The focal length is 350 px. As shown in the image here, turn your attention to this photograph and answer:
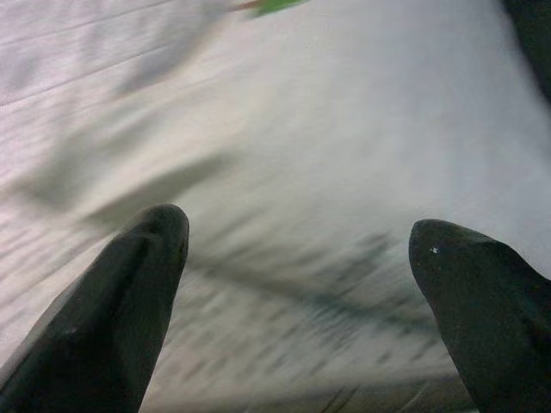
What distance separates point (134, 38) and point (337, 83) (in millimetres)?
141

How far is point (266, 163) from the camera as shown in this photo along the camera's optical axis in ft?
0.669

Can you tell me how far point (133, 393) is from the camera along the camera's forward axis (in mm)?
72

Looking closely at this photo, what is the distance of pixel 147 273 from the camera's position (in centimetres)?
7.1

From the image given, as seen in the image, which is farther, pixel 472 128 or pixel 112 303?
pixel 472 128

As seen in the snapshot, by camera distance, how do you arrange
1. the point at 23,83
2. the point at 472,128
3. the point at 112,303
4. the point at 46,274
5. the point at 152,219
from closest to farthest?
the point at 112,303, the point at 152,219, the point at 472,128, the point at 46,274, the point at 23,83

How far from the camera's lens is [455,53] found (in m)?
0.221

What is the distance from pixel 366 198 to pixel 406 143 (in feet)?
0.123

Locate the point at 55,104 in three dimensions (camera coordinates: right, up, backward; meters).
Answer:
(-0.168, 0.077, -0.260)

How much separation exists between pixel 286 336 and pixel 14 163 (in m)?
0.246

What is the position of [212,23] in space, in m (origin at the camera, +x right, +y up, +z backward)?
(-0.045, 0.119, -0.225)

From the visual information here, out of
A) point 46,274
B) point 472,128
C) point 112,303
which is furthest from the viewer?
point 46,274

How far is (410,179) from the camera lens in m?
0.195

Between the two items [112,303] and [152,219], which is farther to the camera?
[152,219]

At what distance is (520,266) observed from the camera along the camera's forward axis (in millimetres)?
71

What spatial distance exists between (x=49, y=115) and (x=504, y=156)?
1.006ft

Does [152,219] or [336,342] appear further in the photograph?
[336,342]

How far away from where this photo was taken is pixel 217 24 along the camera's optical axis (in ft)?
0.734

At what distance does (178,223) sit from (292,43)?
0.160 m

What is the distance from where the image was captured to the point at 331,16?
0.221m

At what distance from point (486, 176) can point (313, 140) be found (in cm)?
9.6

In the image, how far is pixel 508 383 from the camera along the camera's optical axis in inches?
2.59

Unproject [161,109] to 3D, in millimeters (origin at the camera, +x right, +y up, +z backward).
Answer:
(-72, 59, -210)
